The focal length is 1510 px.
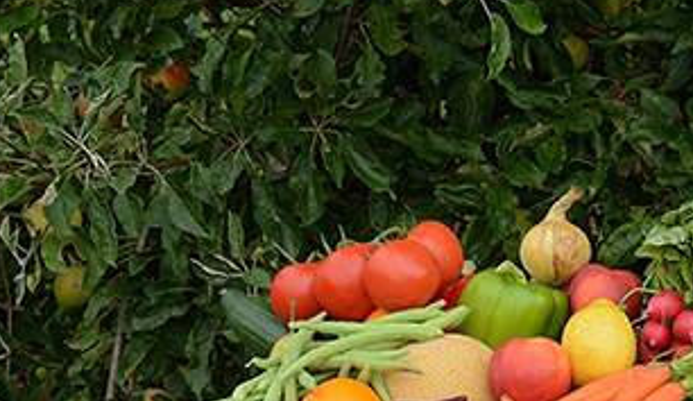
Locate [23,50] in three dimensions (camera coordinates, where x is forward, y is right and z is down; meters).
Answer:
(3.01, -0.63, -0.29)

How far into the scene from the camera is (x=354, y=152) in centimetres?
279

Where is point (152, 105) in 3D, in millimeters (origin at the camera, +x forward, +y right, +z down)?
(3155, -396, -195)

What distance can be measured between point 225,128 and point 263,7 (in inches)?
9.5

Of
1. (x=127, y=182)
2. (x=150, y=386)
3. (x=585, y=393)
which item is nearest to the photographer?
(x=585, y=393)

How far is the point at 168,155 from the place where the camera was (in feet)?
9.16

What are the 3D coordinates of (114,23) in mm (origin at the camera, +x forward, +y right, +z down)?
(2845, -427, -326)

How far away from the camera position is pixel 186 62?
310 cm

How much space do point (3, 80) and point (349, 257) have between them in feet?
3.38

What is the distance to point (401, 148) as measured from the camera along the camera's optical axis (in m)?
3.01

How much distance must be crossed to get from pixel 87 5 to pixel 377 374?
111 cm

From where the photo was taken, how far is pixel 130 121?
2757mm

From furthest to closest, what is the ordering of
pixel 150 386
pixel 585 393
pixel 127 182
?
pixel 150 386
pixel 127 182
pixel 585 393

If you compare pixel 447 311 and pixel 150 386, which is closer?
pixel 447 311

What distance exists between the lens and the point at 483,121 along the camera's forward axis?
2916mm

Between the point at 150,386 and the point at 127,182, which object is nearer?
the point at 127,182

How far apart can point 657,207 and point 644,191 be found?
0.07 metres

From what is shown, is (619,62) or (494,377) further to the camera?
(619,62)

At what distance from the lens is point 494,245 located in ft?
9.40

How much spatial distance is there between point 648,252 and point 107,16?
1140 millimetres

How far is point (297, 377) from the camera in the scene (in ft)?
7.17

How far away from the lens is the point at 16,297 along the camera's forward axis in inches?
133

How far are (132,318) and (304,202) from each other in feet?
1.40
